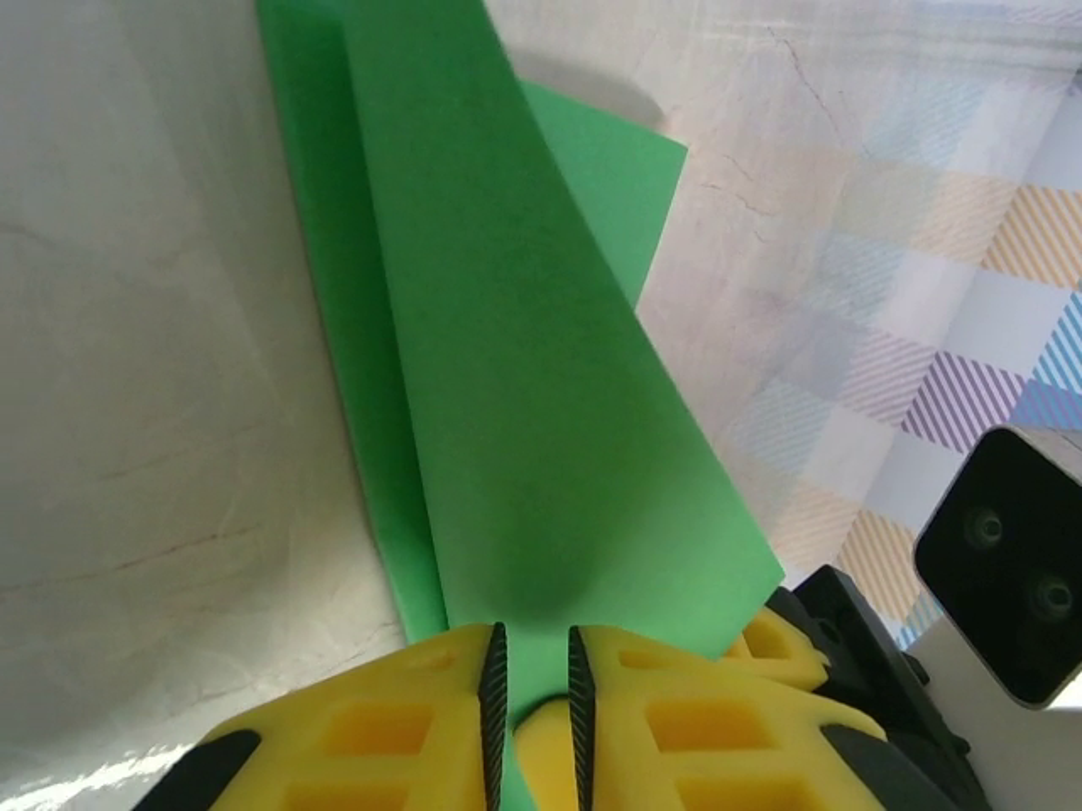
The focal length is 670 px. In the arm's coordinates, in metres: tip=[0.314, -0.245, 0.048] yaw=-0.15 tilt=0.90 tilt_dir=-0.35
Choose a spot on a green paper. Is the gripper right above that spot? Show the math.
Green paper: at (580, 497)
Where the gripper would land: (446, 595)
Error right in the image ≈ 0.014 m
Error up in the image ≈ 0.019 m
Image right, in the arm's axes = (cos(yaw), sin(yaw)) = (cos(-0.15), sin(-0.15)) = (0.989, -0.149)
Image up, in the arm's axes = (-sin(yaw), cos(yaw)) = (0.149, 0.989)
Move = error right * image right + error up * image up = 0.014 * (0.989, -0.149) + 0.019 * (0.149, 0.989) = (0.017, 0.017) m
Goal = tip + move = (0.314, -0.245) + (0.017, 0.017) = (0.331, -0.228) m
Length of the move = sqrt(0.017^2 + 0.017^2) = 0.024 m
Lined up (within 0.02 m)? 0.024 >= 0.02, so no
